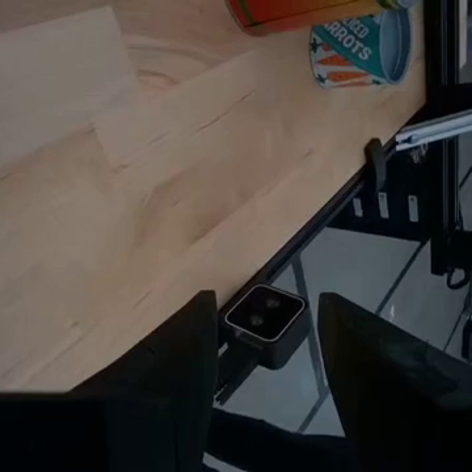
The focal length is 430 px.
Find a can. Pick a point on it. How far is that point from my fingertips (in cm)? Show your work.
Where the fingertips would meet: pixel (274, 314), depth ≈ 11.0 cm
Can: pixel (361, 46), depth ≈ 30.8 cm
Ahead = object depth - fingertip depth = 30.8 - 11.0 = 19.8 cm
Right of the fingertips ≈ 8.2 cm
Down from the fingertips ≈ -16.0 cm
Distance = √(ahead² + right² + down²) = √(19.8² + 8.2² + (-16.0)²) = 26.7 cm
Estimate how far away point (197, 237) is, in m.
0.273
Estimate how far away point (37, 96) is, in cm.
18.4
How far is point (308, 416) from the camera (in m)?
2.223
